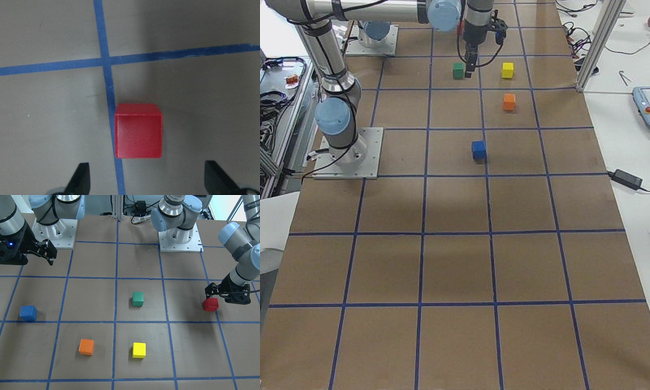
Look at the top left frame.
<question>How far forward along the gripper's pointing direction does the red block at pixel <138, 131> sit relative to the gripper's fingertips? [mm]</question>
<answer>20 mm</answer>
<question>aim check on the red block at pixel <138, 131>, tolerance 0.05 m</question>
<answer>yes</answer>
